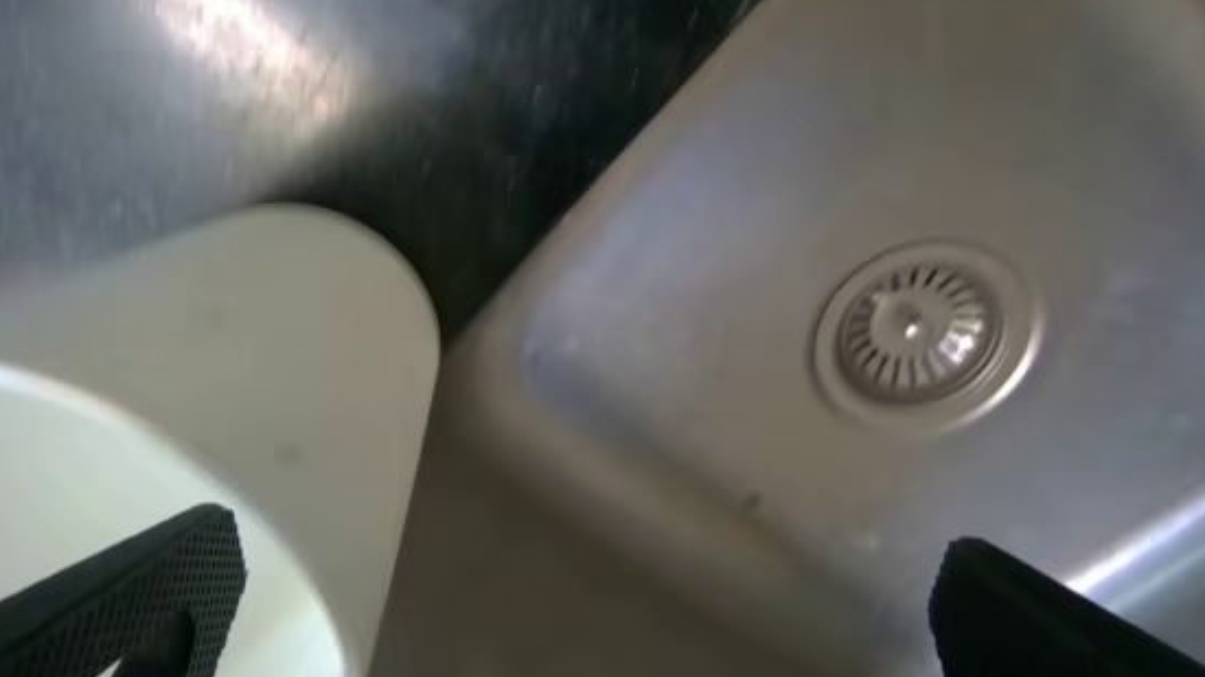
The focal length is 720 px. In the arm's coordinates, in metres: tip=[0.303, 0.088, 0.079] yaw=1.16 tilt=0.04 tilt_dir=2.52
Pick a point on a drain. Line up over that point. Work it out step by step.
Drain: at (923, 334)
Going straight down, the gripper lands at: (590, 315)
Error right in the picture: about 0.079 m
Error up in the picture: about -0.005 m
Picture right, in the arm's axes = (cos(yaw), sin(yaw)) = (cos(1.16), sin(1.16)) = (0.399, 0.917)
Picture up, in the arm's axes = (-sin(yaw), cos(yaw)) = (-0.917, 0.399)
Move = error right * picture right + error up * picture up = 0.079 * (0.399, 0.917) + (-0.005) * (-0.917, 0.399) = (0.036, 0.070) m
Goal = tip + move = (0.303, 0.088) + (0.036, 0.070) = (0.339, 0.158) m
Distance to move = sqrt(0.036^2 + 0.070^2) = 0.079 m
Lined up already (within 0.02 m)? 0.079 >= 0.02, so no
